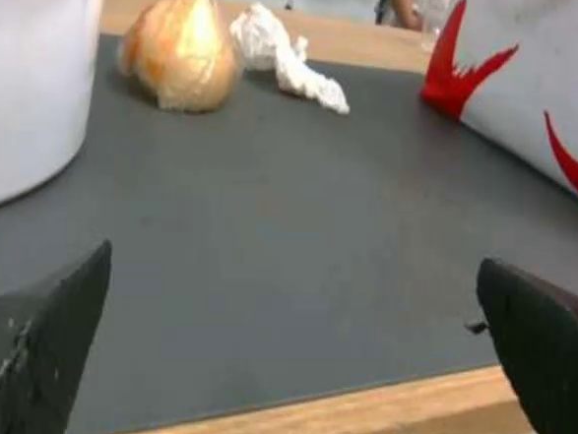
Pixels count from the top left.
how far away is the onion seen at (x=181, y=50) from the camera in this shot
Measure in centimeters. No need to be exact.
34 centimeters
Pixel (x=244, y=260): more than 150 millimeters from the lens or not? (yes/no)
yes
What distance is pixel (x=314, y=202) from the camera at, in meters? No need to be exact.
0.30 meters
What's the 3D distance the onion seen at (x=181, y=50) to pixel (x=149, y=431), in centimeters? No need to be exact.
24 centimeters
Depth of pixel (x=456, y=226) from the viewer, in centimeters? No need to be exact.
32 centimeters
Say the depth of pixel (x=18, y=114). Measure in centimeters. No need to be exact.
20 centimeters
